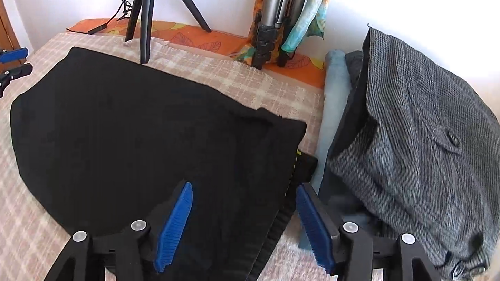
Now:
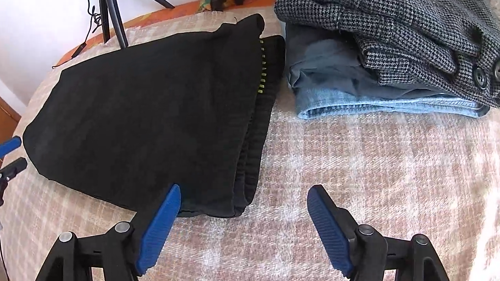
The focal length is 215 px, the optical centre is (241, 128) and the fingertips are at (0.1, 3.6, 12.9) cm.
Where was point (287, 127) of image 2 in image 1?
[285, 252]
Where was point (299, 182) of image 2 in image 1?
out of view
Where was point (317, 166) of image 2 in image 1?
out of view
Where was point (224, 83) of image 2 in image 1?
[247, 187]
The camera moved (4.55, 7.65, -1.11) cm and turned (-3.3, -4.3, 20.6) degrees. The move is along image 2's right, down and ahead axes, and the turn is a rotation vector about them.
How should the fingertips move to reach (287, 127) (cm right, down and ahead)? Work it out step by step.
Match in image 1: (285, 252)
Lens distortion: too large to triangulate
Estimated depth ≈ 17.0 cm
Right of the camera = (x - centre x) × depth / focal length = (287 - 241) × 17.0 / 215 = 3.6 cm
Down from the camera = (y - centre y) × depth / focal length = (127 - 128) × 17.0 / 215 = -0.1 cm
From the fingertips = (right, down, depth) - fingertips = (3.6, -0.1, 17.0) - (0.1, 3.6, 12.9) = (3.5, -3.7, 4.1) cm
Is that point where the fingertips would close? no
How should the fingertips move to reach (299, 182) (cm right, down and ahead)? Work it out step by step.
Match in image 1: out of view, so can't triangulate
Estimated depth ≈ 14.4 cm
Right of the camera ≈ 4.1 cm
Down from the camera ≈ 3.8 cm
From the fingertips = (right, down, depth) - fingertips = (4.1, 3.8, 14.4) - (0.1, 3.6, 12.9) = (4.0, 0.2, 1.5) cm
Is that point where the fingertips would close? maybe
